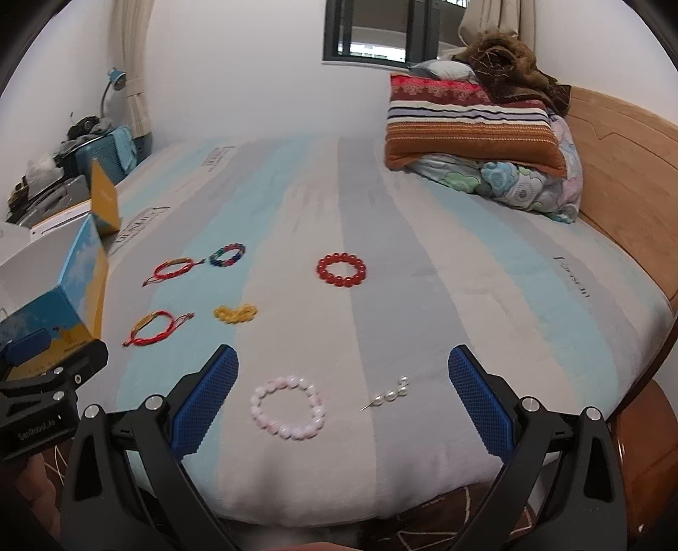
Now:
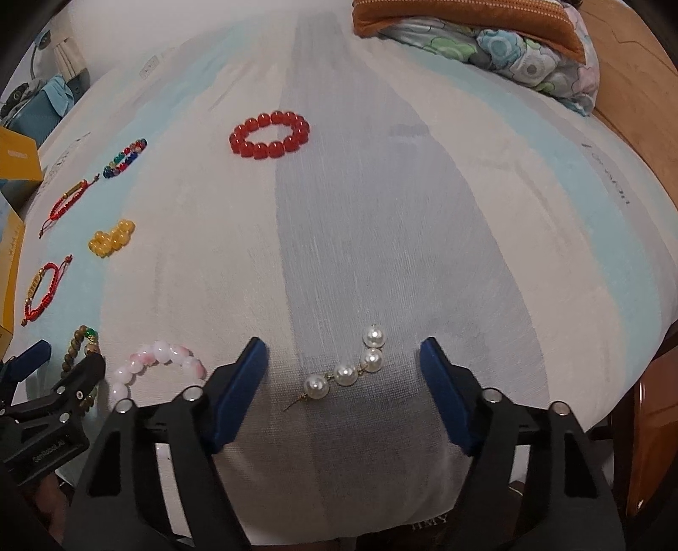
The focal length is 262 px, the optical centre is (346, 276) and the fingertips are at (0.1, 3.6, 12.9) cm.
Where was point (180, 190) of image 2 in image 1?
[288, 294]
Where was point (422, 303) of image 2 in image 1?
[429, 365]
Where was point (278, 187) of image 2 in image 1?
[353, 306]
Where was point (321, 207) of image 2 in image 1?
[377, 319]
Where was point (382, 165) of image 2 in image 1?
[408, 296]
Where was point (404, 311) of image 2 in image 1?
[419, 369]
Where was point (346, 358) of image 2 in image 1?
[390, 387]
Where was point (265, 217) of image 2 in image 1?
[347, 321]
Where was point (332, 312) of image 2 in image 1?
[383, 367]
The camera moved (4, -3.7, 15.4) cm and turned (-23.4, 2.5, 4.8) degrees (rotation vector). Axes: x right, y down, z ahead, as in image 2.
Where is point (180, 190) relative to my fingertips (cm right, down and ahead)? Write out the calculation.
In image 1: (288, 294)
Lens distortion: too large to triangulate
Estimated depth ≈ 17.7 cm
Right of the camera ≈ -13.8 cm
Down from the camera ≈ -7.2 cm
Offset = (right, down, depth) - fingertips = (-13.8, -7.2, 17.7) - (0.1, 3.6, 12.9) = (-13.9, -10.8, 4.8) cm
Would closing now pinch that exact spot? no
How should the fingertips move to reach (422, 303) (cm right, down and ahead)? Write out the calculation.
In image 1: (429, 365)
Lens distortion: too large to triangulate
Estimated depth ≈ 14.2 cm
Right of the camera ≈ 4.3 cm
Down from the camera ≈ 1.5 cm
Offset = (right, down, depth) - fingertips = (4.3, 1.5, 14.2) - (0.1, 3.6, 12.9) = (4.2, -2.1, 1.3) cm
Would closing now pinch that exact spot? no
